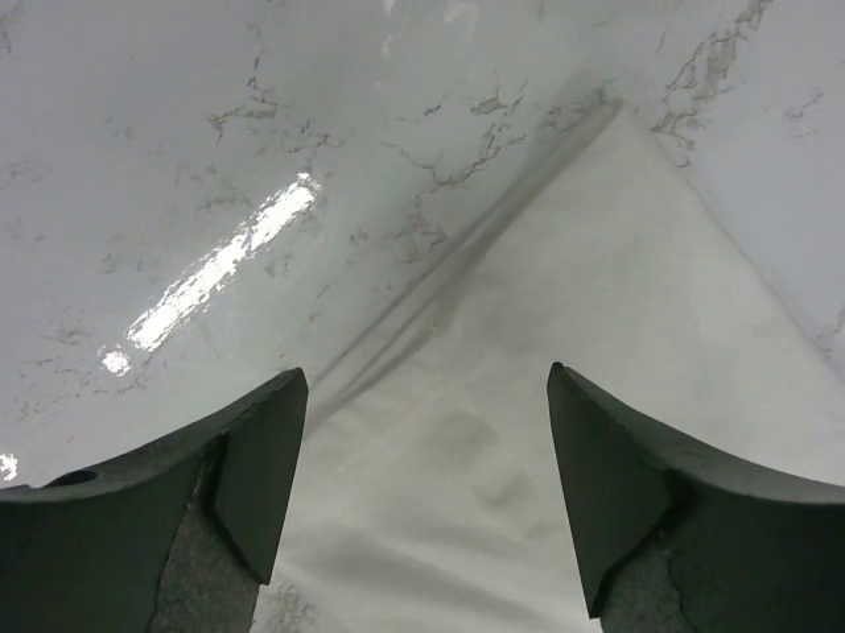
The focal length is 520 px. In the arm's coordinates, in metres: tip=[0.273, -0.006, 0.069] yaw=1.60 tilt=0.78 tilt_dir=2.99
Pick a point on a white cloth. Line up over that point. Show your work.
White cloth: pixel (427, 526)
Where the gripper would land: (401, 348)
Offset right in the image ≈ 0.010 m
Offset up in the image ≈ -0.076 m
Image right, in the arm's axes = (cos(yaw), sin(yaw)) = (cos(1.60), sin(1.60)) = (-0.029, 1.000)
Image up, in the arm's axes = (-sin(yaw), cos(yaw)) = (-1.000, -0.029)
Move = offset right × image right + offset up × image up = 0.010 × (-0.029, 1.000) + (-0.076) × (-1.000, -0.029) = (0.076, 0.012) m
New position = tip + move = (0.273, -0.006) + (0.076, 0.012) = (0.349, 0.006) m
Distance to move = √(0.076² + 0.012²) = 0.077 m
Lined up before the move (within 0.02 m)? 0.077 ≥ 0.02, so no
